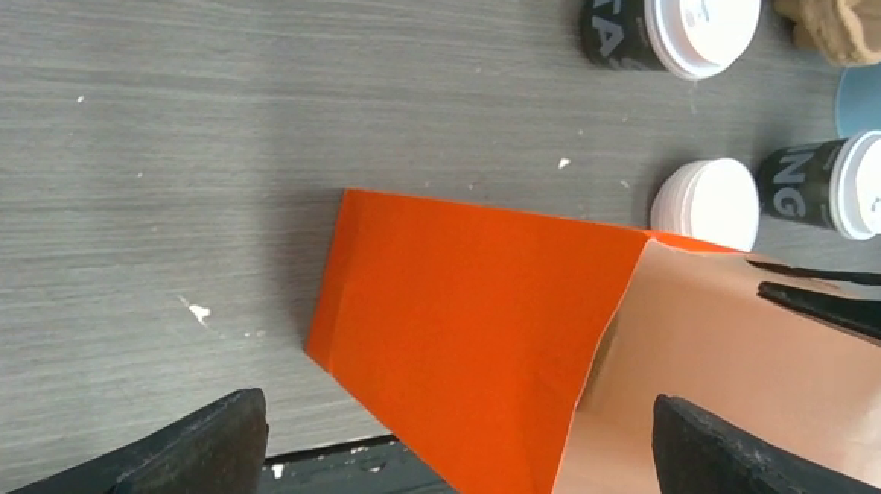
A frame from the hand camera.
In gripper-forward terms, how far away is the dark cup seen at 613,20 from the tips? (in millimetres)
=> 354 millimetres
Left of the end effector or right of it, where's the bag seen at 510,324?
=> right
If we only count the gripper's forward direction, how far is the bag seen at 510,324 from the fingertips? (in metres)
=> 0.070 metres
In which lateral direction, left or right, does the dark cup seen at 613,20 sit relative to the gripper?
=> right
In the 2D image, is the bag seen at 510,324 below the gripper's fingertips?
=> no
